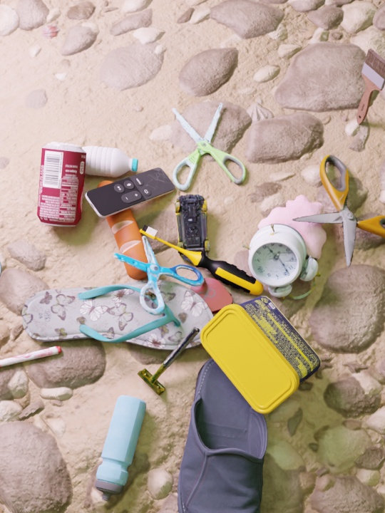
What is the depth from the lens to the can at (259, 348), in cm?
85.9
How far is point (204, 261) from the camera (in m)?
0.923
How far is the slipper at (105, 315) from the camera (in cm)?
89.7
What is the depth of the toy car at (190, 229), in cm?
96.6
